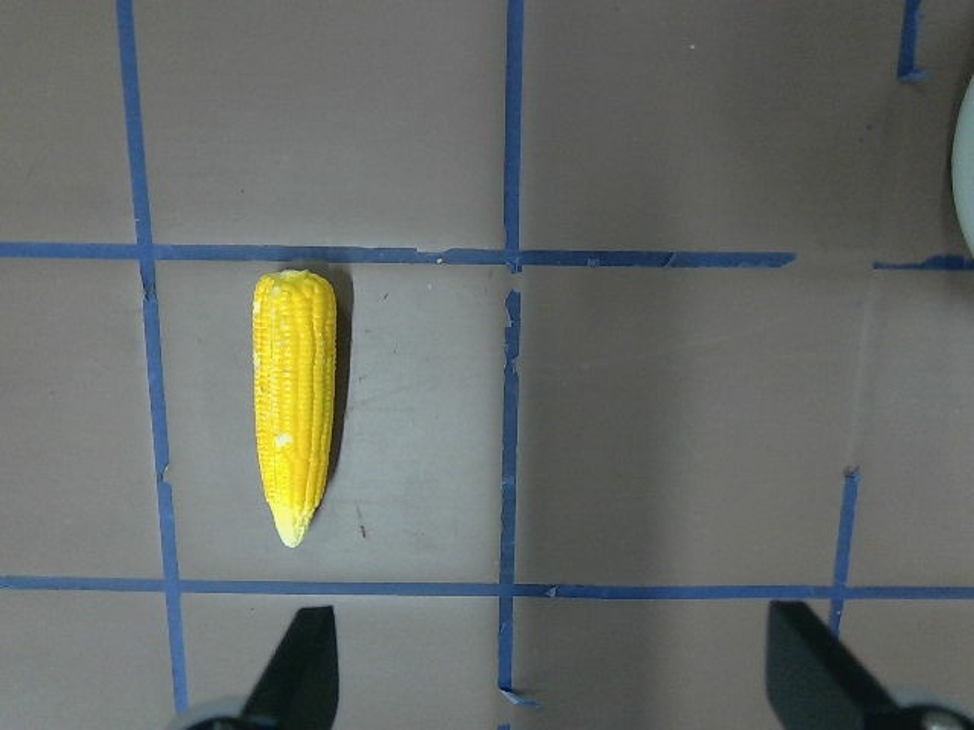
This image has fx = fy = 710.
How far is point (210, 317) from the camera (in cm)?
46.6
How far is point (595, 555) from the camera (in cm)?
50.2
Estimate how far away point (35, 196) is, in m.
0.448
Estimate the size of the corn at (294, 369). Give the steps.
Actual size ≈ 18.3 cm
Edge pixels: (294, 271), (294, 546)
Apparent size = 546 - 271 = 275 px
